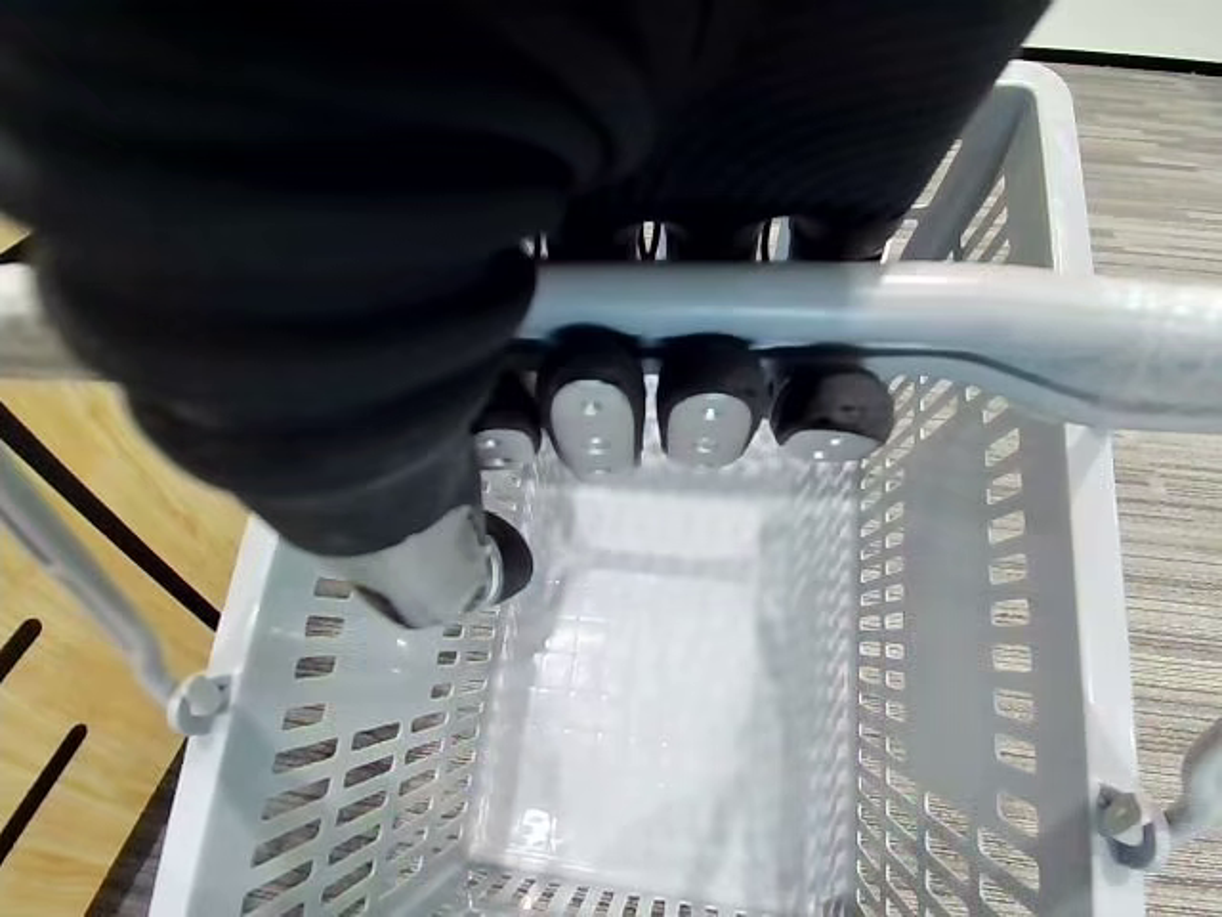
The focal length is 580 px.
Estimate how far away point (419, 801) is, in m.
0.27
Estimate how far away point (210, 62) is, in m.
0.04
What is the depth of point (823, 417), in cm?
8.6
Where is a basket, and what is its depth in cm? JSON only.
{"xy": [778, 686], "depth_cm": 32.7}
